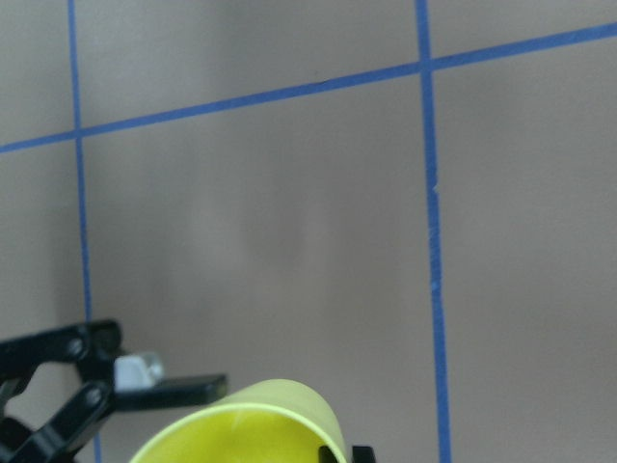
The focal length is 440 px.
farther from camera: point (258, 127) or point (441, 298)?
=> point (258, 127)
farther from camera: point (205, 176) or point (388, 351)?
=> point (205, 176)
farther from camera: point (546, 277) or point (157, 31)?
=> point (157, 31)
